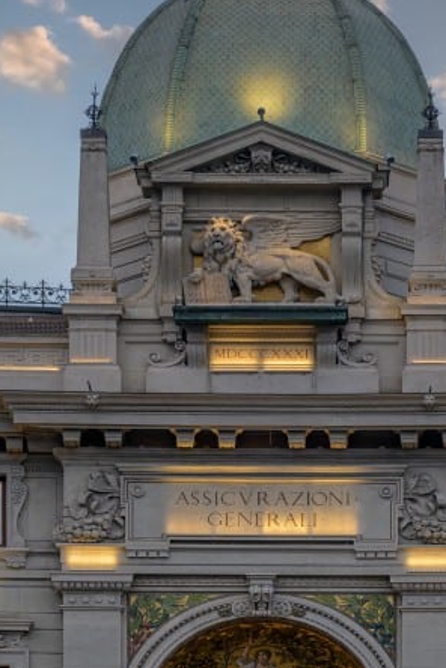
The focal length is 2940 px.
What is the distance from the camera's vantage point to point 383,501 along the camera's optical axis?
69.7 m

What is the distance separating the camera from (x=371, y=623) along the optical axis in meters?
69.5

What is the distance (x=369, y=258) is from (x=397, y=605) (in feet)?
27.6

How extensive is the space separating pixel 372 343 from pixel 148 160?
9.08m

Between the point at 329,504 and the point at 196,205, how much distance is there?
7.96 meters

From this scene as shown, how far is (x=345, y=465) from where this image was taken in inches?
2747

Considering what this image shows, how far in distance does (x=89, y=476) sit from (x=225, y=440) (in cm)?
334

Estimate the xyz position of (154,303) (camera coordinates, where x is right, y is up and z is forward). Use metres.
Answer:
(-1.65, 0.74, 70.78)

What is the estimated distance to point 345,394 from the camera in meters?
69.5

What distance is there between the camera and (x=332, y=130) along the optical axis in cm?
7914

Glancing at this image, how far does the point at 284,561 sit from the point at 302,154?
387 inches

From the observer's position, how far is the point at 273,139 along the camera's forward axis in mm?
70730

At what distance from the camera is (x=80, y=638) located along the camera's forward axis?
6901 cm

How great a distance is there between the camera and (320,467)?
69.8 m

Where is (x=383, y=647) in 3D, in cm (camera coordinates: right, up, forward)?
(378, -740, 6928)

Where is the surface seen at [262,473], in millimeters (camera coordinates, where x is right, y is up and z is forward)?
(947, -3307, 69813)

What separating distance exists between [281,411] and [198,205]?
5.65 m

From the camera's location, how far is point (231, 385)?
7001 cm
